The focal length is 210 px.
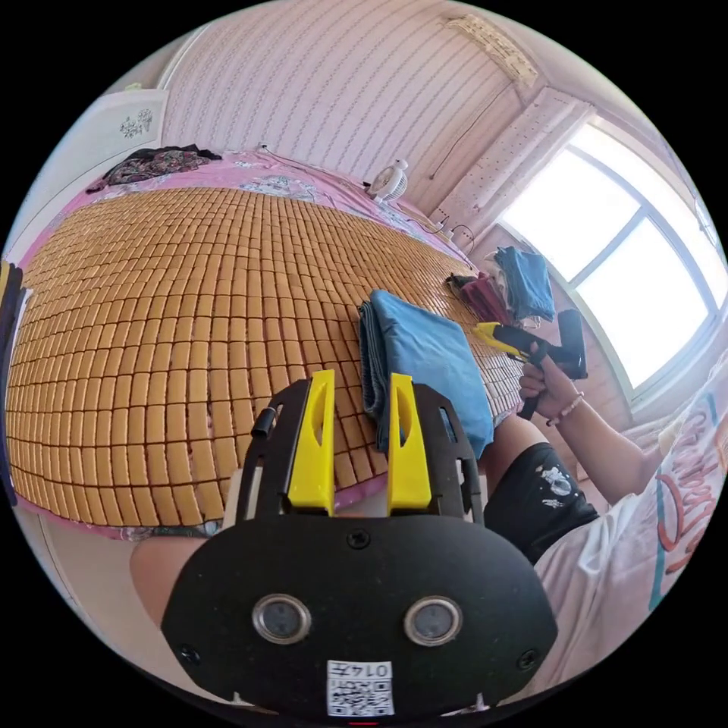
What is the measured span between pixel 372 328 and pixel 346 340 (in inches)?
2.14

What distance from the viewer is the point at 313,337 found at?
327mm

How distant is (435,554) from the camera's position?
4.1cm

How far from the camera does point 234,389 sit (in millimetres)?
227

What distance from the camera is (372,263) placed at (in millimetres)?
577

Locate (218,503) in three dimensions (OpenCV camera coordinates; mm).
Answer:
(-147, 132, 157)

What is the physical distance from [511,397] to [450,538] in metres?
0.67

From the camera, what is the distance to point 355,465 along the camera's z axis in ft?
0.83

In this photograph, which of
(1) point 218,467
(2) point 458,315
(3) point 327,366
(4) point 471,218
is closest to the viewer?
(1) point 218,467

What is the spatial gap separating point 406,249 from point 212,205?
717 mm

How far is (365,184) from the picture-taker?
1.32 meters

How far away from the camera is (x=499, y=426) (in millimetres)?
510

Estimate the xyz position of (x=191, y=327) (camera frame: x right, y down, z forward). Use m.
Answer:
(-0.241, -0.060, 0.232)

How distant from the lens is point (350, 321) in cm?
38.8

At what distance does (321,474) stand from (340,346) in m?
0.28

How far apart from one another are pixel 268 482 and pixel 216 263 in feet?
1.37

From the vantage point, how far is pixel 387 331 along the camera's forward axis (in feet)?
1.01

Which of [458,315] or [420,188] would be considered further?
[420,188]

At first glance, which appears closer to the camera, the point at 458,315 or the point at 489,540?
the point at 489,540

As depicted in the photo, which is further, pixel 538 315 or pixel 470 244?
pixel 470 244

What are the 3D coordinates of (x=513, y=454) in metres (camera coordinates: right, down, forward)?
(0.343, 0.195, 0.406)

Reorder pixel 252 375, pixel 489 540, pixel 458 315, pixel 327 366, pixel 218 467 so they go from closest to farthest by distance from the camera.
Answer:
pixel 489 540 < pixel 218 467 < pixel 252 375 < pixel 327 366 < pixel 458 315

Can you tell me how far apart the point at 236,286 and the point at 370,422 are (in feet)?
1.01
